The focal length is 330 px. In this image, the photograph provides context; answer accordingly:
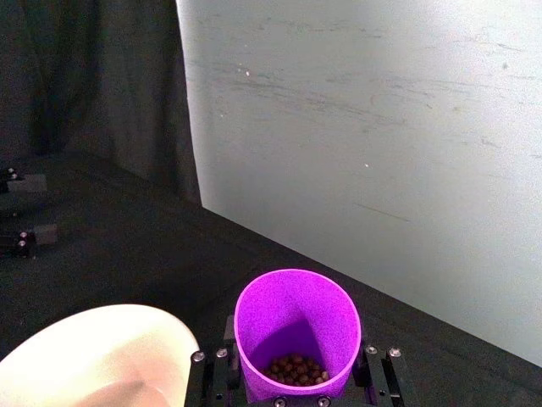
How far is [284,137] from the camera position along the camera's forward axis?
779 millimetres

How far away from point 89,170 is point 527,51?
78.7 cm

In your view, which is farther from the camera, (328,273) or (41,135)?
(41,135)

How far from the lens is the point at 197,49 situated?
2.799ft

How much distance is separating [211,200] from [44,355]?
31.53 inches

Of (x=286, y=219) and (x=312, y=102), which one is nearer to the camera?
(x=312, y=102)

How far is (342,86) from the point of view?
2.143ft

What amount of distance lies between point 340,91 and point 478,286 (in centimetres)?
45.8

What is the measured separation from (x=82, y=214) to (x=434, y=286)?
2.216 ft

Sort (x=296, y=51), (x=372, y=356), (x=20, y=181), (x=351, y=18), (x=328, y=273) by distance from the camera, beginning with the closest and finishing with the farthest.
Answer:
(x=372, y=356)
(x=20, y=181)
(x=328, y=273)
(x=351, y=18)
(x=296, y=51)

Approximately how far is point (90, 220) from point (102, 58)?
451 mm

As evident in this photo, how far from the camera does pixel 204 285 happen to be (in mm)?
409

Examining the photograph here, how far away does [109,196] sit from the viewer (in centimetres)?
59.1

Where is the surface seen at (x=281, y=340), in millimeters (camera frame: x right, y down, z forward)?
(6, 70, 171)

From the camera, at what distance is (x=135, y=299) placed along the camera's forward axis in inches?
15.14

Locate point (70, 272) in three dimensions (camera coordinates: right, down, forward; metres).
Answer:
(-0.254, 0.087, 0.421)

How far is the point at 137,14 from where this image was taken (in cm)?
74.9

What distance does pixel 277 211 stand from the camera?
2.867ft

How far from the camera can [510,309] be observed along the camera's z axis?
2.000ft

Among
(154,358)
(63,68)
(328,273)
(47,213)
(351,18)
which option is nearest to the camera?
(154,358)

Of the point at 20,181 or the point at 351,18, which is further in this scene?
the point at 351,18

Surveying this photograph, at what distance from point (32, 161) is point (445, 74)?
83.1cm

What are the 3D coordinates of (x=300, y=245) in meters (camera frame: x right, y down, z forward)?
(0.078, 0.108, 0.869)
